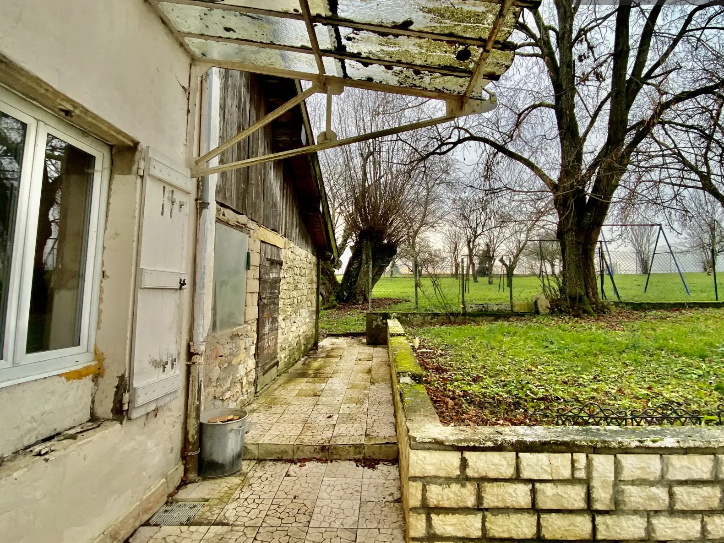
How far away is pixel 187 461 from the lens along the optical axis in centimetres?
335

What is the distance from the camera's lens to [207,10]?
8.62 feet

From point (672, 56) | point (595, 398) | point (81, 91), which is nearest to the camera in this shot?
point (81, 91)

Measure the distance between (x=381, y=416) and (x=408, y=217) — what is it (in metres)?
12.5

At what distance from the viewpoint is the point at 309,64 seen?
10.0ft

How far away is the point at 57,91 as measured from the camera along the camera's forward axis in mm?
1926

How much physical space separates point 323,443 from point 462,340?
363 centimetres

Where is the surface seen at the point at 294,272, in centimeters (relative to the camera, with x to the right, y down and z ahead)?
(-137, 0, 813)

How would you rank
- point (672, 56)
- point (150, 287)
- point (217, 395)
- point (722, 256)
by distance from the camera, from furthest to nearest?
point (722, 256) → point (672, 56) → point (217, 395) → point (150, 287)

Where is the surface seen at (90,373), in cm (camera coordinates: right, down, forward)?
(-164, 61, 248)

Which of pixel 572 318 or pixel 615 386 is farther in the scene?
pixel 572 318

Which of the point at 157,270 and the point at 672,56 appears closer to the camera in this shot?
the point at 157,270

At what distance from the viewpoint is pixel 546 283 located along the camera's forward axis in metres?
10.2

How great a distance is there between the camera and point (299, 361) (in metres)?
8.24

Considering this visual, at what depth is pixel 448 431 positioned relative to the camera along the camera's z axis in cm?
241

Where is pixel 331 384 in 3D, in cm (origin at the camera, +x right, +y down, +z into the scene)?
(-45, 175, 618)

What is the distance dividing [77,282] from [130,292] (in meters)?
0.28

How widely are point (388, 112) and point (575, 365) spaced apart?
617cm

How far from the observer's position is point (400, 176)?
50.9ft

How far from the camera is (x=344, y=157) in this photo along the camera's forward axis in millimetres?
16223

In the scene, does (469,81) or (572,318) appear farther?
(572,318)

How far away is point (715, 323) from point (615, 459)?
716cm

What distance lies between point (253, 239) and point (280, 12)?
10.9ft
